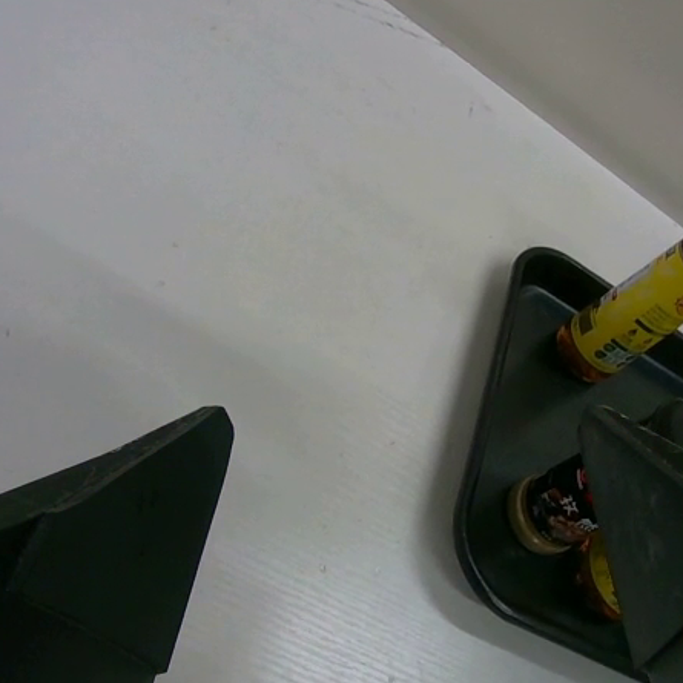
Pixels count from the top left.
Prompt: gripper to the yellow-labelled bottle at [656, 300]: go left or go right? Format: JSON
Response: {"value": "right"}

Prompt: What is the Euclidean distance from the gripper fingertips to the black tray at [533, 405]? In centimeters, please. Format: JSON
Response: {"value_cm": 21.4}

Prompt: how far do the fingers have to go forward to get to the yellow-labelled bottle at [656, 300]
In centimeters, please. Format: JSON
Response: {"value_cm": 14.7}

